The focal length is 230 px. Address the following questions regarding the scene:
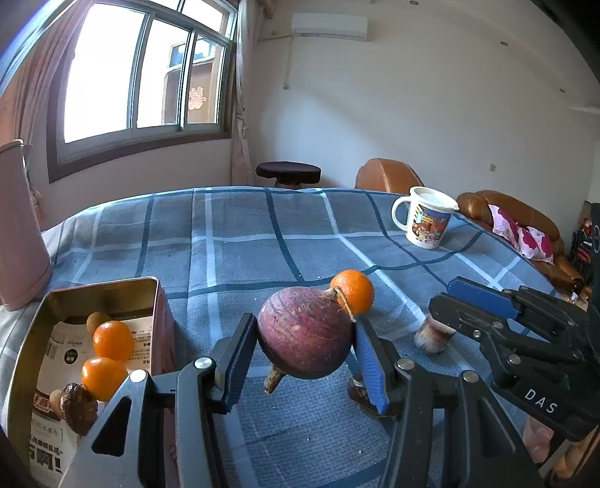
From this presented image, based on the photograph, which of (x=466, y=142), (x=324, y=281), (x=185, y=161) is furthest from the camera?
(x=466, y=142)

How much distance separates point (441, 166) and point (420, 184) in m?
1.33

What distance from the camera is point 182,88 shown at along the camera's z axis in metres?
1.23

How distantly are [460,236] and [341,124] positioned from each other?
2.20 metres

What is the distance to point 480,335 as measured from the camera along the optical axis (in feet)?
0.30

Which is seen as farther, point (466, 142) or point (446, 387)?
point (466, 142)

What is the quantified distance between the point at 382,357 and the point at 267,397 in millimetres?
106

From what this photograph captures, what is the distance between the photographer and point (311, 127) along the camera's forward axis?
218.7cm

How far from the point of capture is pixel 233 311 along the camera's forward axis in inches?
8.43

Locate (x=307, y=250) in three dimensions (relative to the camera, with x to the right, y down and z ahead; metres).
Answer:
(0.008, -0.012, 0.335)

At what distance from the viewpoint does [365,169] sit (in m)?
1.70

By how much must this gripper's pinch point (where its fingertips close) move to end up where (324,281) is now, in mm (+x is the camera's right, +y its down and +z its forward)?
(27, -7, 147)

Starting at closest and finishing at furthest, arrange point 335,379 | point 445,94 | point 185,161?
point 335,379
point 185,161
point 445,94

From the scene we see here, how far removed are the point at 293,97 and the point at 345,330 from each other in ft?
8.59

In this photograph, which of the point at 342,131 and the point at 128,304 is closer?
the point at 128,304

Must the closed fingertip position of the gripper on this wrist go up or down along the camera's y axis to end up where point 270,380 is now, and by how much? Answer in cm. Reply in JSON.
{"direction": "down", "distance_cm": 3.2}

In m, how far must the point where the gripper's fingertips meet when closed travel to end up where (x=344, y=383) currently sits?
0.08

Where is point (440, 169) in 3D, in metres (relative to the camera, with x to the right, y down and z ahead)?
(1.538, -1.000, 2.098)

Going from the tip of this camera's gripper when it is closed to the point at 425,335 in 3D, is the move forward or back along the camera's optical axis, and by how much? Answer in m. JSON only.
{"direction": "forward", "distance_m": 0.045}

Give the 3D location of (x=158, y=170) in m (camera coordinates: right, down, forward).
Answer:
(-0.957, -0.590, 1.238)

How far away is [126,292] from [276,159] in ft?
8.33

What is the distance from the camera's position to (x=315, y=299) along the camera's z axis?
10.6cm

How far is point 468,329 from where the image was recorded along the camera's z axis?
0.326 ft

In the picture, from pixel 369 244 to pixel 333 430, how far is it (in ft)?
1.00

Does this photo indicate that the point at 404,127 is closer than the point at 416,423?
No

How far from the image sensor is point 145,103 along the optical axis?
3.221 ft

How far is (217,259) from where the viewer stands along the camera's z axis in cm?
27.7
